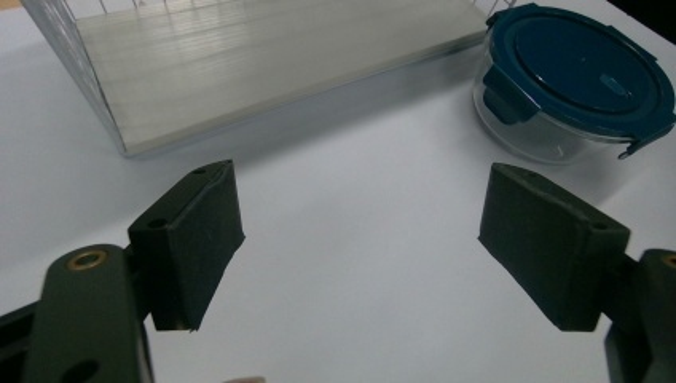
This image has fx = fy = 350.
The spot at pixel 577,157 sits 289 millimeters from the camera.
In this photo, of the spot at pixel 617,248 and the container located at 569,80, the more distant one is the container located at 569,80.
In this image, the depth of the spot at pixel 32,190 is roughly 226 millimeters.
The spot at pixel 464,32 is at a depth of 369 millimeters.
